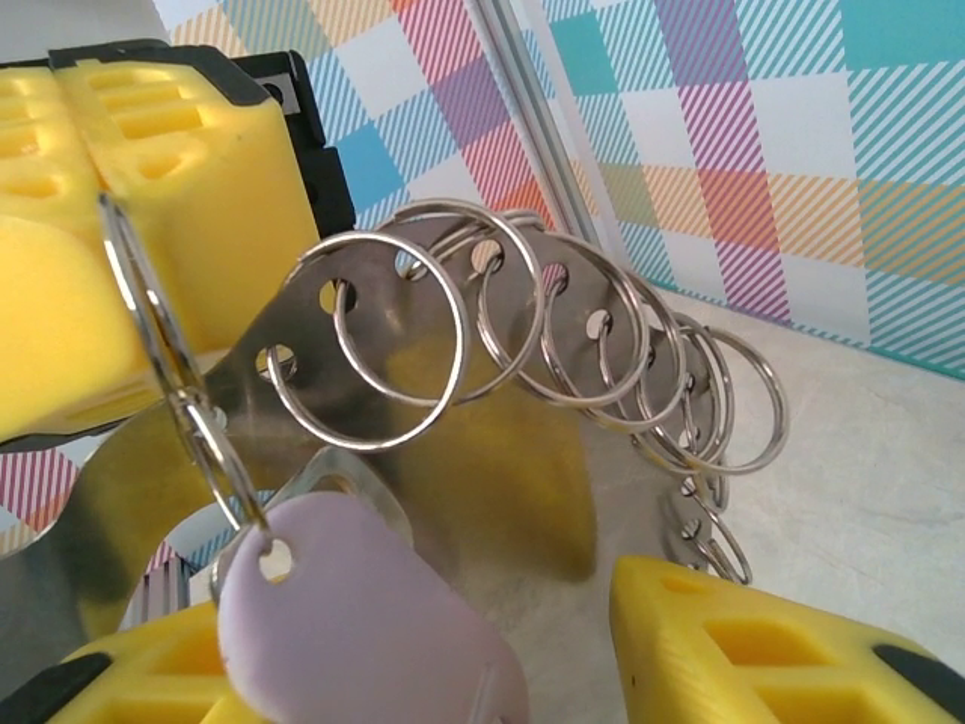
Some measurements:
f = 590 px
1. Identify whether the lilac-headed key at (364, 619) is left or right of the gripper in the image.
Left.
